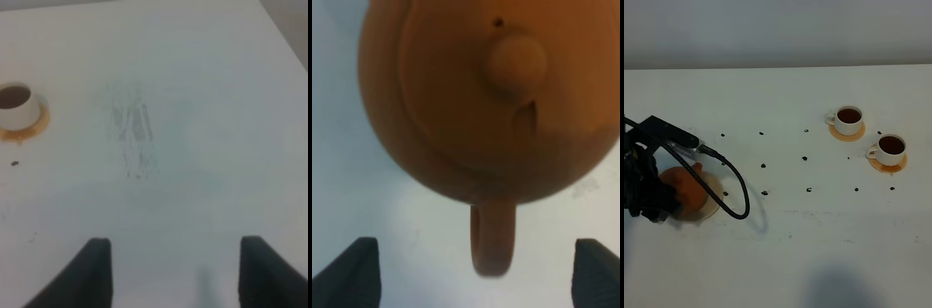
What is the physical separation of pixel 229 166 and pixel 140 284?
6.77 inches

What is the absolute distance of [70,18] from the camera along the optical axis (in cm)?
66.0

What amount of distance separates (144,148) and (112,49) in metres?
0.210

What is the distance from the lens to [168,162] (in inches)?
17.92

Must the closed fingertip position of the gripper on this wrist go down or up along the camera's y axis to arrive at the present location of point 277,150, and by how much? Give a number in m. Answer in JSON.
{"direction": "up", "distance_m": 0.036}

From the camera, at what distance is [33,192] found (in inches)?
16.94

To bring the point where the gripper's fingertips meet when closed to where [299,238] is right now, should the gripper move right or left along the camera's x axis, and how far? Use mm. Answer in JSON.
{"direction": "right", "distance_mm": 140}

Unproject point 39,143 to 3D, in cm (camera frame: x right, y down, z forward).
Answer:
(-14.0, -1.3, 47.7)

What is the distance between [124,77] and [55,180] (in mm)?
194

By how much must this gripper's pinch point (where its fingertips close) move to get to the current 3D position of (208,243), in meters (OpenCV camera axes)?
(0.048, 0.059, 0.267)

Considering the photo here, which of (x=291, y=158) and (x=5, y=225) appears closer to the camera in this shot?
(x=5, y=225)

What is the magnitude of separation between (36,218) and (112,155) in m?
0.113

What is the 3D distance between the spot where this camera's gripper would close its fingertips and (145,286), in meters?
0.257

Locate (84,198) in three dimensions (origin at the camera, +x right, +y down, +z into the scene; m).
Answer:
(-0.075, 0.049, 0.424)

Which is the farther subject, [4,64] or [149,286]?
[4,64]

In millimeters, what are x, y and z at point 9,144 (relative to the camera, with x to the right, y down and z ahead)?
(-176, -12, 477)

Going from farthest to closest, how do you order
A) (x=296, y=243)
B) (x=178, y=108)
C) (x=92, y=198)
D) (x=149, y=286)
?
(x=178, y=108) > (x=92, y=198) > (x=296, y=243) > (x=149, y=286)

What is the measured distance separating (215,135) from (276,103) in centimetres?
10.4

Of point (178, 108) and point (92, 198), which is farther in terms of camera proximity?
point (178, 108)

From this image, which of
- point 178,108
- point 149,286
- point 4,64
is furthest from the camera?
point 4,64

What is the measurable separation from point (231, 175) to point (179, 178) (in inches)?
2.37

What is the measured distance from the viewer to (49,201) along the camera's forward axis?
422 millimetres

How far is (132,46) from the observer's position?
607mm

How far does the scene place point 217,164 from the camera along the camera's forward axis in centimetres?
45.3

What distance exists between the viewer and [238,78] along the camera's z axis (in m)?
0.553

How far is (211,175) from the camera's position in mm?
443

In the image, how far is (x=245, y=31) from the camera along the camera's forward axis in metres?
0.627
